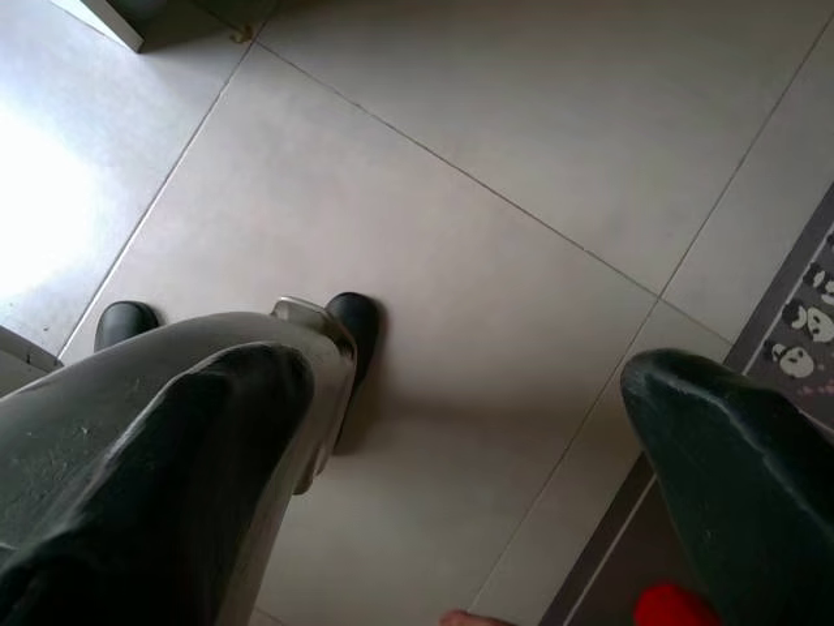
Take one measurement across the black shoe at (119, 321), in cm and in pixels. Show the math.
True size ~ 6.7 cm
Endpoints: (96, 331), (150, 309)
Apparent size = sqrt((150 - 96)**2 + (331 - 309)**2) = 58 px
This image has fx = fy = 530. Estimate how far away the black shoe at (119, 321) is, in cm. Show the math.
Depth = focal length * true size / apparent size = 530 * 6.7 / 58 = 61.2 cm
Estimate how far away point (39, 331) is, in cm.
62.4
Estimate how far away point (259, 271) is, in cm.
62.6
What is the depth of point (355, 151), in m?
0.625
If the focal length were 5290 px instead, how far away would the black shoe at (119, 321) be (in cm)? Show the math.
Depth = focal length * true size / apparent size = 5290 * 6.7 / 58 = 611.1 cm
